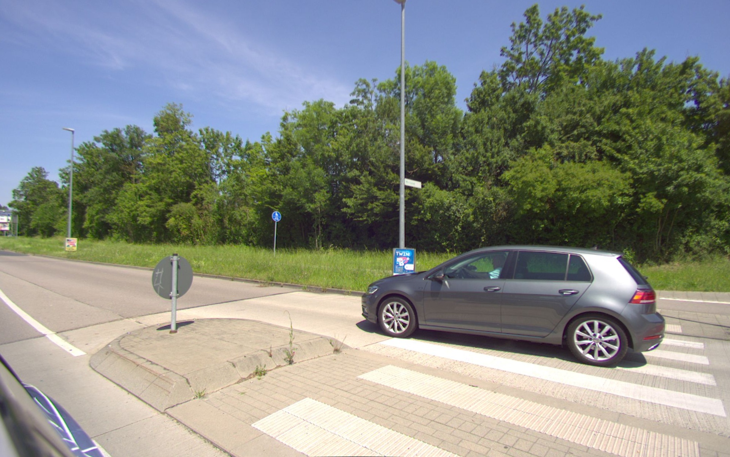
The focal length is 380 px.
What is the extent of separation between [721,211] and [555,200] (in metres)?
6.73

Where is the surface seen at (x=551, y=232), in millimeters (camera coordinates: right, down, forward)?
(9501, 245, 18728)

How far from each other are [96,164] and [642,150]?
2876 inches

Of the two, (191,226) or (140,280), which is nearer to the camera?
(140,280)

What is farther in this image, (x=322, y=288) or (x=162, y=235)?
(x=162, y=235)

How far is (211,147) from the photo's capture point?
136 feet

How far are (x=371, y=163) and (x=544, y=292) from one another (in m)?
21.0

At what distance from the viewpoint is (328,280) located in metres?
12.2

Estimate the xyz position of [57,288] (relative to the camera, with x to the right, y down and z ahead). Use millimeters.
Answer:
(-9262, 1818, 11654)

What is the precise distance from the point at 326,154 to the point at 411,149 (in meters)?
7.74

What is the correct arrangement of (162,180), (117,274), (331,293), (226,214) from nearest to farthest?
(331,293)
(117,274)
(226,214)
(162,180)

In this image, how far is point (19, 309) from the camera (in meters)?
8.31

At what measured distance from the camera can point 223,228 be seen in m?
35.6

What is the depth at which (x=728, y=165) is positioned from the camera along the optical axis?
1729 centimetres

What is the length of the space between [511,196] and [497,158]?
310cm

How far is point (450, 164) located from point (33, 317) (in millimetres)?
17996

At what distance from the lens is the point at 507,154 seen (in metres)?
21.0

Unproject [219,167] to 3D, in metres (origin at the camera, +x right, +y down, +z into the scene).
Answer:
(-15.14, -6.23, 41.00)

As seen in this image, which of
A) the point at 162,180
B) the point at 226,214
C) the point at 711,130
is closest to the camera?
the point at 711,130

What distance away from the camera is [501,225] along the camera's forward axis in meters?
19.2

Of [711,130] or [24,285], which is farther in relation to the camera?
[711,130]

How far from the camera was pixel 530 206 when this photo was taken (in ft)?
53.2

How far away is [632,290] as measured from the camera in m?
4.41
